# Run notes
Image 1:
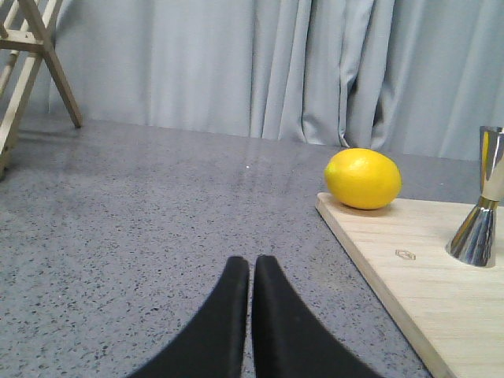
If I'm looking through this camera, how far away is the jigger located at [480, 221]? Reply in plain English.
Its depth is about 13.3in.
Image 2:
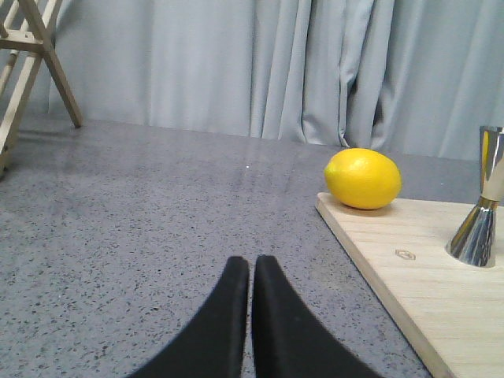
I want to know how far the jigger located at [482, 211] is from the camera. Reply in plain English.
Approximately 13.3in.
